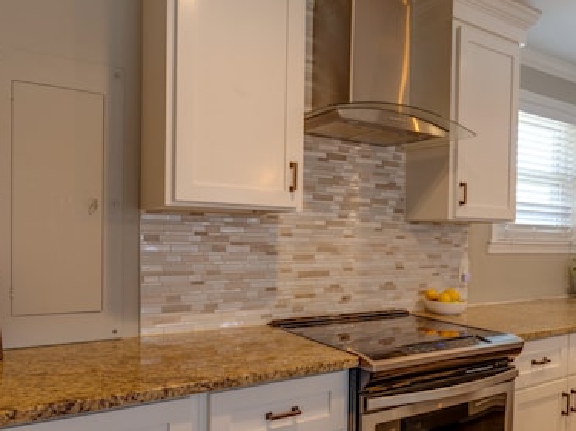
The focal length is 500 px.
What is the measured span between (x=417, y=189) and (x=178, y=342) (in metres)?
1.31

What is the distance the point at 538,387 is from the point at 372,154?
1.29 metres

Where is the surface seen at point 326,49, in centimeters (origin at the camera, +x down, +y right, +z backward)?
(-70, 17, -216)

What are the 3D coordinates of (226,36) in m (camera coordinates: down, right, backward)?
(-0.58, -0.19, -1.70)

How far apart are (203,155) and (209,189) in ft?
0.36

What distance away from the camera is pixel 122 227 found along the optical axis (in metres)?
1.82

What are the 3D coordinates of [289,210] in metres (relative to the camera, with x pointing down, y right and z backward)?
(-0.01, 0.01, -1.81)

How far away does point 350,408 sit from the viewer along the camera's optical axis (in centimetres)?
155

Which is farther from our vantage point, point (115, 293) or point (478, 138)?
point (478, 138)

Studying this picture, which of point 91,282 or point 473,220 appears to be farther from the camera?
point 473,220

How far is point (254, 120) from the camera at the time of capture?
5.70 feet

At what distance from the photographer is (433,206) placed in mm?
2290

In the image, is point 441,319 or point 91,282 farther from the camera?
point 441,319

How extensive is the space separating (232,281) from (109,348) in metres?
0.52

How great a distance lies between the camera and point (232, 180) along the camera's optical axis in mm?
1698

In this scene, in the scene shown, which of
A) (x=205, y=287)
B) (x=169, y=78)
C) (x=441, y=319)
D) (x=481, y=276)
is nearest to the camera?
(x=169, y=78)

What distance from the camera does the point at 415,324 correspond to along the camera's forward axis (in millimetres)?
2110

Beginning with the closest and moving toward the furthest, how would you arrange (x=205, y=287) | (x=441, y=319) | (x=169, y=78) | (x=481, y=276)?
(x=169, y=78) < (x=205, y=287) < (x=441, y=319) < (x=481, y=276)

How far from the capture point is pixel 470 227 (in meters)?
2.72

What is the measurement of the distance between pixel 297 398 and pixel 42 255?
36.9 inches

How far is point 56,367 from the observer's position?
143 centimetres

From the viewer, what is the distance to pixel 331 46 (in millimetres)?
2141

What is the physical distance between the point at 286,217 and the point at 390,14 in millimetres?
974
